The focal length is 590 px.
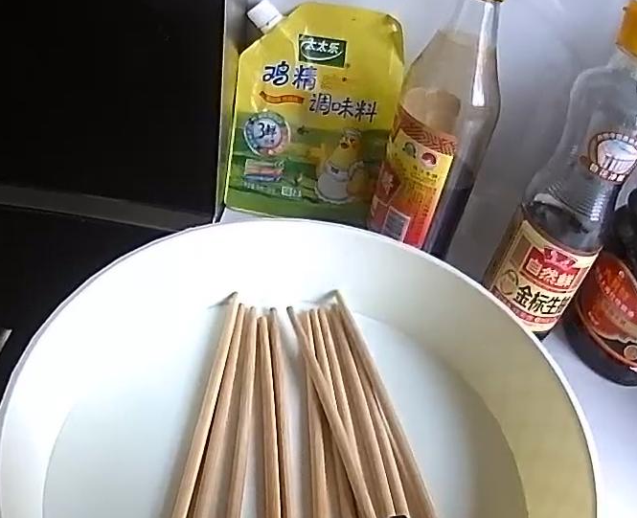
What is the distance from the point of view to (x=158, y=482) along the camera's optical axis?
26.6 centimetres

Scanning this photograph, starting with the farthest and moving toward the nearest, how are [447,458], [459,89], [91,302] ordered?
[459,89] > [447,458] > [91,302]

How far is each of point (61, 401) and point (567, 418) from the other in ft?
0.886

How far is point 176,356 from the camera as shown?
326 mm

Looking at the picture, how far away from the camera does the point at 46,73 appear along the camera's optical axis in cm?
37.6

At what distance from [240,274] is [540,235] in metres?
0.197

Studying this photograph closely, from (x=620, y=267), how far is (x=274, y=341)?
0.259 meters

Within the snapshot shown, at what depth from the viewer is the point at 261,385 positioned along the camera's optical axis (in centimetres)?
32.0

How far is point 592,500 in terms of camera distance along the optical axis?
0.250 m

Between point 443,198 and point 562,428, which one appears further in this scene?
point 443,198

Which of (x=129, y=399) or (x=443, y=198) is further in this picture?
(x=443, y=198)

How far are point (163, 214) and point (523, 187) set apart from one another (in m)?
0.308

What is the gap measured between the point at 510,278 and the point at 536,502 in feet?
0.514

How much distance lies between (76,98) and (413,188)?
24.3cm

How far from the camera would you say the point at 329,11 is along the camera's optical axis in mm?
421

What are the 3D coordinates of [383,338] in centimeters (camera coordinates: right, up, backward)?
(4.2, -4.9, -37.0)

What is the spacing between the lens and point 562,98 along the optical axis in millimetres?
440

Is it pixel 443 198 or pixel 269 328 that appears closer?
pixel 269 328

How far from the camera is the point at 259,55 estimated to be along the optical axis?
428mm

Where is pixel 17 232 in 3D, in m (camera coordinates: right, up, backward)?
(-0.234, 0.027, -0.420)

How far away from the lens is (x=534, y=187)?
0.372 metres

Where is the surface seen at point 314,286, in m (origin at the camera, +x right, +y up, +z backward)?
(-0.002, -0.017, -0.372)

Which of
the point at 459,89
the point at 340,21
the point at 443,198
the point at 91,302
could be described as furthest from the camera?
the point at 340,21
